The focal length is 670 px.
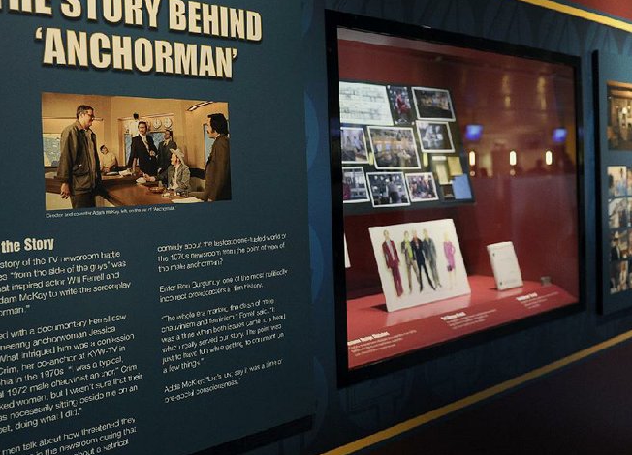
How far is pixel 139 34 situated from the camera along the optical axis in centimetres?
162

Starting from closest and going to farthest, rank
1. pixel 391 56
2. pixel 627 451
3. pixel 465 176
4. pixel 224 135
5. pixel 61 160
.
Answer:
pixel 61 160
pixel 224 135
pixel 391 56
pixel 465 176
pixel 627 451

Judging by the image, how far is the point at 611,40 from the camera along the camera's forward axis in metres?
3.45

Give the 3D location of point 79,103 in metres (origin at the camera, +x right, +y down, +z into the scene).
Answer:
(-0.55, -0.29, 1.53)

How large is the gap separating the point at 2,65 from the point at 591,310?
2894mm

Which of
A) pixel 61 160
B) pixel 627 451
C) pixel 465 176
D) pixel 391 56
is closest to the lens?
pixel 61 160

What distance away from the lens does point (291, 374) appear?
1.98 m

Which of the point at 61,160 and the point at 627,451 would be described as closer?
the point at 61,160

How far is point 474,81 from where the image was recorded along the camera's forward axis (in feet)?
9.34

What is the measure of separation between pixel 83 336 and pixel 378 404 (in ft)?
3.63

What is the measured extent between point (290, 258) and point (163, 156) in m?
0.49

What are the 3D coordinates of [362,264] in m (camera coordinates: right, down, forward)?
(0.17, 0.14, 2.47)

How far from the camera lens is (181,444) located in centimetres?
175

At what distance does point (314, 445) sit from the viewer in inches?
82.2

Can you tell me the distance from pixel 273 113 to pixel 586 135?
1.99 m

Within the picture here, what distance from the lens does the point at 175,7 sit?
168cm

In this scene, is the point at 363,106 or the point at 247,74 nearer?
the point at 247,74

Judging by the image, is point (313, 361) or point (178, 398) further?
point (313, 361)

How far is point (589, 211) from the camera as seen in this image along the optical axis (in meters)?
3.31

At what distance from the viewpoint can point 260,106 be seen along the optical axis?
6.13ft

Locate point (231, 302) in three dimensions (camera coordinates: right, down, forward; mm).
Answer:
(-229, 203, 1823)

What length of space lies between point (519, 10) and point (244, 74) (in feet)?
5.08

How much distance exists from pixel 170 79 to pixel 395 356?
1254 mm
